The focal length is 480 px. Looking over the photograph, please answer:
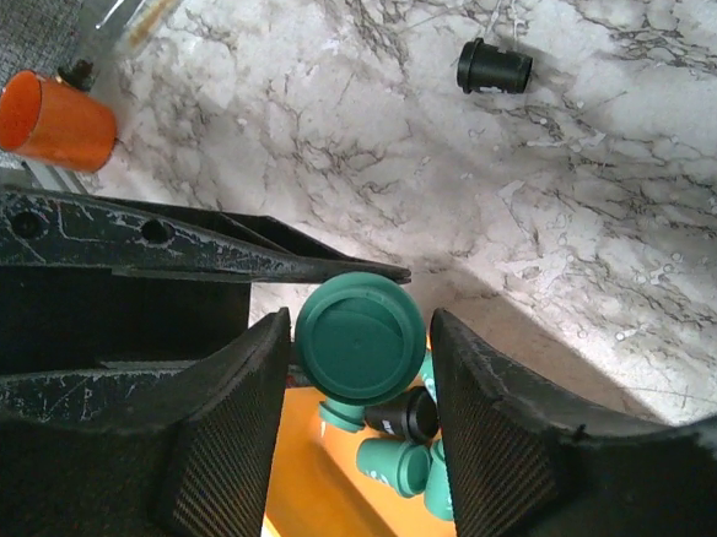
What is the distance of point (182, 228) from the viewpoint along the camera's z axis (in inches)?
5.76

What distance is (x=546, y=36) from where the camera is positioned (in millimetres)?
319

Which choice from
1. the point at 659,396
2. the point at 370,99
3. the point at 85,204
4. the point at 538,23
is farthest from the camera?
the point at 370,99

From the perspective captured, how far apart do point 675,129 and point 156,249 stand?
0.29m

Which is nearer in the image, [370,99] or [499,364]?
[499,364]

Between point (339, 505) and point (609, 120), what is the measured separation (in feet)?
1.03

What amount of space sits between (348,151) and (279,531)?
273mm

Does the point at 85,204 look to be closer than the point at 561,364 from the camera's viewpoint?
Yes

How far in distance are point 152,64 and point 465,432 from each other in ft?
1.82

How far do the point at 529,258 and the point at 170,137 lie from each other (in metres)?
0.38

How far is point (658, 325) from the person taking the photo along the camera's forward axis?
0.881 feet

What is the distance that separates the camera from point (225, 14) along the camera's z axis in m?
0.47

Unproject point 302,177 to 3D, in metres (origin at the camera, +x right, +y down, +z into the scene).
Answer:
(-0.046, -0.076, 0.403)

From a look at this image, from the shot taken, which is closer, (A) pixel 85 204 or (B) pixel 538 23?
(A) pixel 85 204

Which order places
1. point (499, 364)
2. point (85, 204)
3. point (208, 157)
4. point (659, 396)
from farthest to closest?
point (208, 157)
point (659, 396)
point (85, 204)
point (499, 364)

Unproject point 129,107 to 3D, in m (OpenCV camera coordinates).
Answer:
(-0.252, -0.178, 0.531)

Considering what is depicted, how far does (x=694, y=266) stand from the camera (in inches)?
10.38

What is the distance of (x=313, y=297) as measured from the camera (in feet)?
0.43

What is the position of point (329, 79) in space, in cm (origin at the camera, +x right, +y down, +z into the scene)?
(-2.4, -15.8, 40.2)

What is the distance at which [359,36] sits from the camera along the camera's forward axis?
1.287 feet

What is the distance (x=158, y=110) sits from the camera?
1.658 ft

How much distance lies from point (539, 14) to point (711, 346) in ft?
0.78

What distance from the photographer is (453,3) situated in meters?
0.35
